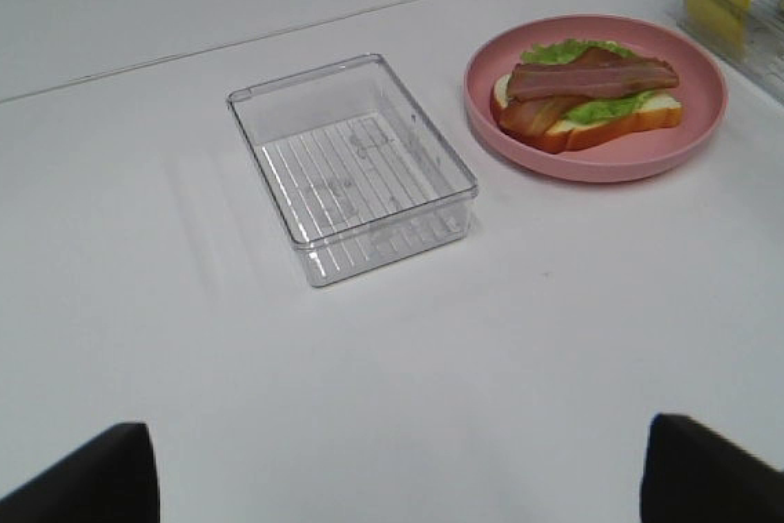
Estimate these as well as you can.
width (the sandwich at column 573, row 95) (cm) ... 15
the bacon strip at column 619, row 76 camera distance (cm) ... 55
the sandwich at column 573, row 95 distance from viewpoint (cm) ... 55
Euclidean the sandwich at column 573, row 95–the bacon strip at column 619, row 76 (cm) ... 4
